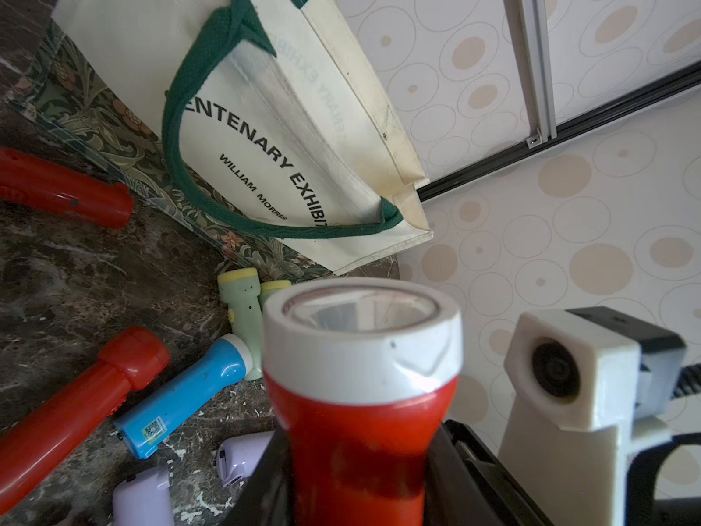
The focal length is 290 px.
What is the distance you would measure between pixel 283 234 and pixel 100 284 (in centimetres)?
16.6

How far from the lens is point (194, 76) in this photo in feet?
0.576

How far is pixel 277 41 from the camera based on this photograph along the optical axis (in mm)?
309

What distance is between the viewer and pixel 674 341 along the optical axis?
0.092 m

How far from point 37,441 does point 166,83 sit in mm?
239

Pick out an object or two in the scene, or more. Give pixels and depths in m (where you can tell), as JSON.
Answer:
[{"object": "blue flashlight", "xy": [183, 395], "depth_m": 0.267}, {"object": "big red flashlight", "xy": [361, 364]}]

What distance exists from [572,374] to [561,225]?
0.721 meters

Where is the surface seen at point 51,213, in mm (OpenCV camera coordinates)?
(-252, -39, 250)

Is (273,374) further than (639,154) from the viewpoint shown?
No

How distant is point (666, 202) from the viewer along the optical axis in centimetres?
58.6

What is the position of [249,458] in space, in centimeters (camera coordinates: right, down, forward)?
(-2.5, 4.6, 7.4)

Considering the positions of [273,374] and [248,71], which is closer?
[273,374]

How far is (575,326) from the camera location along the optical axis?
111 mm

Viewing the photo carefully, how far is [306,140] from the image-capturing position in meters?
0.210

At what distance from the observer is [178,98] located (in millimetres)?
184

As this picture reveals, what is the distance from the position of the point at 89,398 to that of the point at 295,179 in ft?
0.708

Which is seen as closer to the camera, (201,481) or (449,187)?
(201,481)

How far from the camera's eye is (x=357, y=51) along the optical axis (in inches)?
12.63
